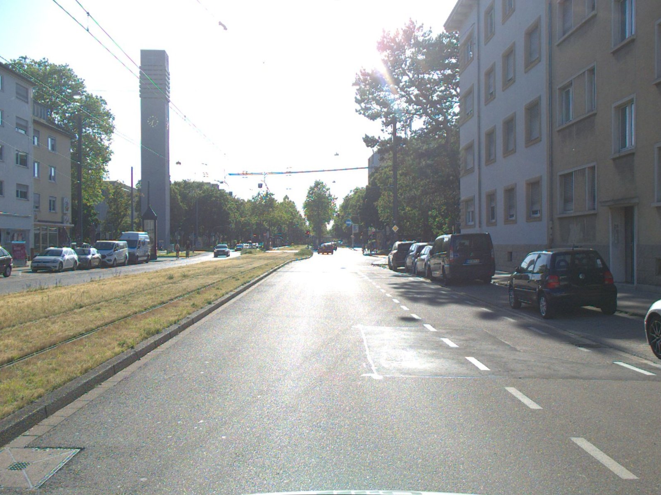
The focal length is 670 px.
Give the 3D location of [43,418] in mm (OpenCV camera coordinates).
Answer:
(-2455, 1392, 5722)

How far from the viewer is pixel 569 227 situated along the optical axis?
80.0 ft

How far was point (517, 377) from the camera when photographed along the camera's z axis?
8.20 m

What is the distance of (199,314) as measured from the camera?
13.8 meters

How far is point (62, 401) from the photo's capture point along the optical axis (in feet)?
20.7

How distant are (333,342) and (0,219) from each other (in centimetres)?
5071

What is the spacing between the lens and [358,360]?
9.28m

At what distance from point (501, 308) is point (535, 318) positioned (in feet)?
7.86

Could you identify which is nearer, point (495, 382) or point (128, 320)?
point (495, 382)

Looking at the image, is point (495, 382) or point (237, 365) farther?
point (237, 365)

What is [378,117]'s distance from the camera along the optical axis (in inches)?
2168

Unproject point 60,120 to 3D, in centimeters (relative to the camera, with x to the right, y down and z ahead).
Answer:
(-3175, -1424, 7853)

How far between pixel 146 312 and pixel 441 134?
43.7 m

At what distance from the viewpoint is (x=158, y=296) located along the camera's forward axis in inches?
679

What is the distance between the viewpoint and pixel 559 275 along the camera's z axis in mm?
14550

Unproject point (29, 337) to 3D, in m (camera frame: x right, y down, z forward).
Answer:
(-4.43, 1.27, 9.86)

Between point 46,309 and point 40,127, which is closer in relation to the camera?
point 46,309

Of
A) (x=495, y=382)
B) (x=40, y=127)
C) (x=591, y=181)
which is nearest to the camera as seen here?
(x=495, y=382)

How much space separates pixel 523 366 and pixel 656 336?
8.54 ft

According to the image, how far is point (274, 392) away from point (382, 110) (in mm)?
49063

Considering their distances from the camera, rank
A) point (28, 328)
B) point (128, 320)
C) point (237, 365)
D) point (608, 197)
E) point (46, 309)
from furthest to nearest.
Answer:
point (608, 197)
point (46, 309)
point (128, 320)
point (28, 328)
point (237, 365)

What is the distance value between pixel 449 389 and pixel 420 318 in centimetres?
728

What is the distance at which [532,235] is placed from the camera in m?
28.7
